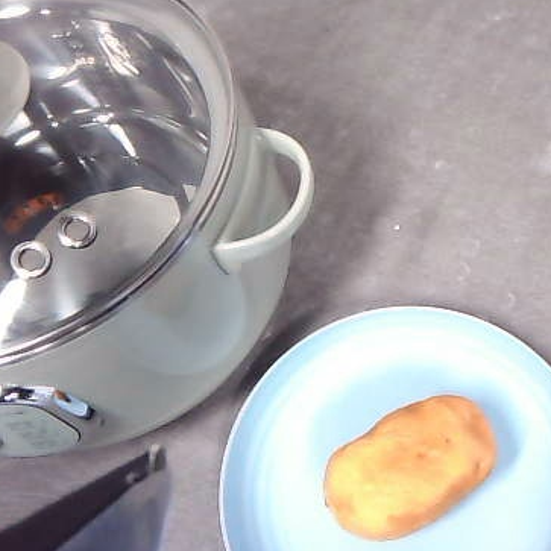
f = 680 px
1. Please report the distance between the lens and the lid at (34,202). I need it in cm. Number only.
44.4
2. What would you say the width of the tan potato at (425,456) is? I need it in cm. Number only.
5.4
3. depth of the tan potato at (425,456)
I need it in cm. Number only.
33.1
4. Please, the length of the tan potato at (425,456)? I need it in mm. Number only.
90
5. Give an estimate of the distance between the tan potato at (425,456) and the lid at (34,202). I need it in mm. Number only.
306
